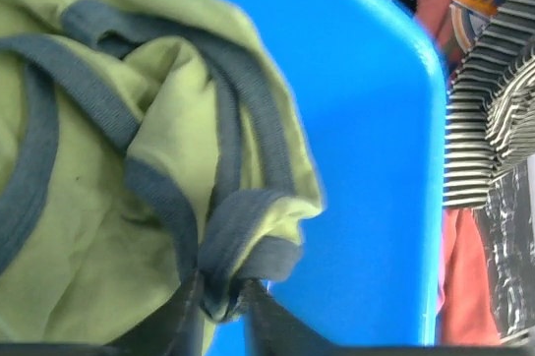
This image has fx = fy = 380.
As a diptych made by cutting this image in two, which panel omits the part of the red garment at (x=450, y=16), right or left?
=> Left
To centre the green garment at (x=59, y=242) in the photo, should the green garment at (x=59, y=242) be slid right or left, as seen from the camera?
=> Right
